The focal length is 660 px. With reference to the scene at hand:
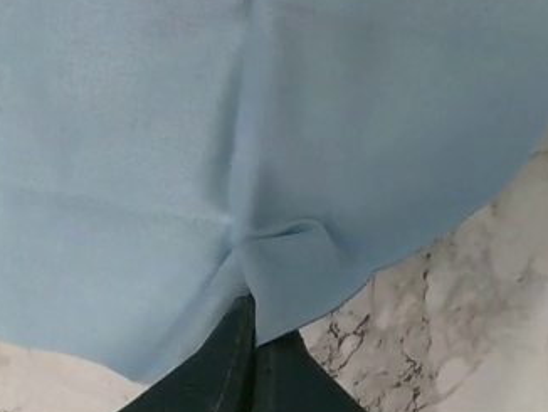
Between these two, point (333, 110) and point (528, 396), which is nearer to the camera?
point (333, 110)

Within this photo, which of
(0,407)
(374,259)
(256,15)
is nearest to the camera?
(256,15)

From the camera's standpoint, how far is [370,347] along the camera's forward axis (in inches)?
6.71

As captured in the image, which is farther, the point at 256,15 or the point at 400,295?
the point at 400,295

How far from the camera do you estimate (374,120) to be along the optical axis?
136 millimetres

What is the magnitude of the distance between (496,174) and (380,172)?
25 mm

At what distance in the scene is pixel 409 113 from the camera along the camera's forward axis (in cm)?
13.5

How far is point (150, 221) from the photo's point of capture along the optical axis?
0.157 meters

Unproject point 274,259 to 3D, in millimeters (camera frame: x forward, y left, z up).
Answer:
(152, 0, -12)

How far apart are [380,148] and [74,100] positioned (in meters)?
0.066

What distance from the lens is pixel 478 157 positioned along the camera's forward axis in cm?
13.8

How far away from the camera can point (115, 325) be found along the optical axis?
17.6 centimetres

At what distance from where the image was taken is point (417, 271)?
0.156 meters

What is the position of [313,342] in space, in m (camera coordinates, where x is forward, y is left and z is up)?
(0.172, -0.010, -0.036)

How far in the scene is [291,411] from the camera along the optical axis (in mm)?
82

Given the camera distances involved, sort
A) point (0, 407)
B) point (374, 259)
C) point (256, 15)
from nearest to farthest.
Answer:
1. point (256, 15)
2. point (374, 259)
3. point (0, 407)

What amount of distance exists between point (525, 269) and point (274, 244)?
0.193 feet

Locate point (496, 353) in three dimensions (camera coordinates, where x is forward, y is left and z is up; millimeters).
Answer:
(166, -57, -38)

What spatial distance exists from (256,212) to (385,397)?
0.068m

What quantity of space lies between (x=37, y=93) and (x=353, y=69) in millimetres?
68

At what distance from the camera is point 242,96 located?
0.138 m

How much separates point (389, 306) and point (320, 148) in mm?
47

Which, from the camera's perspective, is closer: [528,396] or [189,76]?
[189,76]
